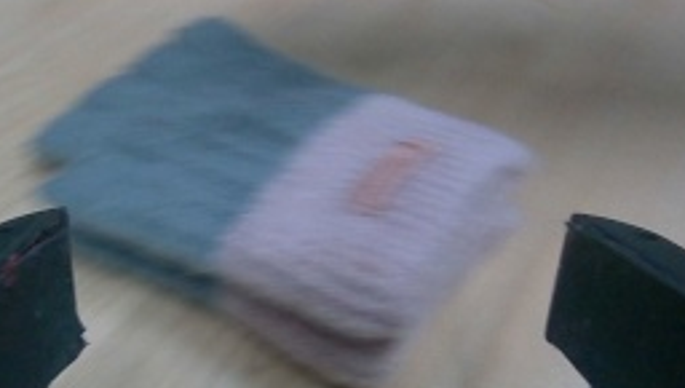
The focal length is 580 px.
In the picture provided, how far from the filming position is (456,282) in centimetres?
17.3

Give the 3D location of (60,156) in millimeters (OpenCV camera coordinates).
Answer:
(-102, -14, 199)

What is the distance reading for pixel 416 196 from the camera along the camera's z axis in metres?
0.166

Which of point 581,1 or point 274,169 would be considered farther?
point 581,1

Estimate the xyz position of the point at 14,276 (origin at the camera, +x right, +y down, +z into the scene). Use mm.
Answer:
(-44, 11, 72)

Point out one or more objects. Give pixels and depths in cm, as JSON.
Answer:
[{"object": "glove", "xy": [295, 210], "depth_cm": 16.2}]

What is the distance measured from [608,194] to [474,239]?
0.057 meters

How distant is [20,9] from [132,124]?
0.487 feet

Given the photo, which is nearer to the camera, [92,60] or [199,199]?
[199,199]

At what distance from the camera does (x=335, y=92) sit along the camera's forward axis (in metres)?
0.217

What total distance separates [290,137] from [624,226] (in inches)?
4.76

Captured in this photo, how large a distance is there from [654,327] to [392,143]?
10.9 cm

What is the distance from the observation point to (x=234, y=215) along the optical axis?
6.71 inches

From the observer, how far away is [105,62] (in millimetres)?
256

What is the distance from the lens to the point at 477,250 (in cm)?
18.2

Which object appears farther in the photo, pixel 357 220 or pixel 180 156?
pixel 180 156

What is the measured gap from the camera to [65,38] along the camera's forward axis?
10.68 inches

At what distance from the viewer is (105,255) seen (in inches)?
6.80
